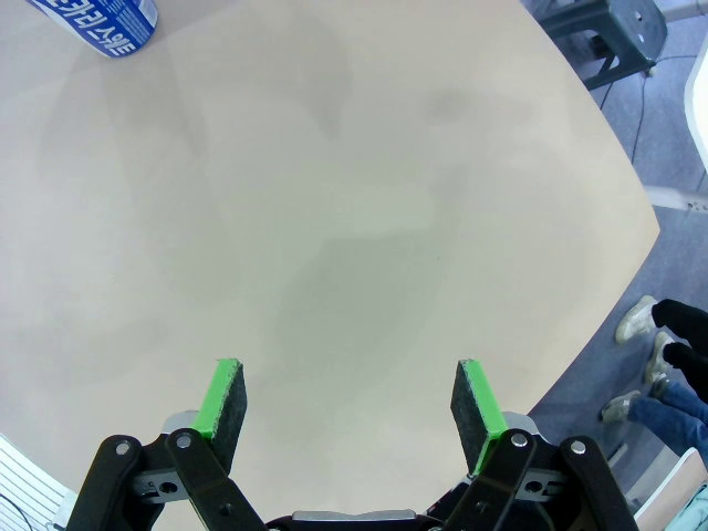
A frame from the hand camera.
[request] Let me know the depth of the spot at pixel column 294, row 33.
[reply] 9.3 inches
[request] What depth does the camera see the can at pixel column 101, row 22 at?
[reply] 6.0 inches
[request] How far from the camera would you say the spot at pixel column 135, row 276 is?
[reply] 9.8 inches
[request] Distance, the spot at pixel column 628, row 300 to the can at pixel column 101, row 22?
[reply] 74.9 inches
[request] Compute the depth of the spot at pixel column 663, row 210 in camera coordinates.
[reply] 56.2 inches
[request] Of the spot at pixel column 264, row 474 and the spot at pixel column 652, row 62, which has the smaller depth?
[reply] The spot at pixel column 264, row 474
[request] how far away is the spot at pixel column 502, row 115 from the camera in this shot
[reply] 11.0 inches
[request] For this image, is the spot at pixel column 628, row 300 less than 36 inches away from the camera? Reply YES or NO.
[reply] NO
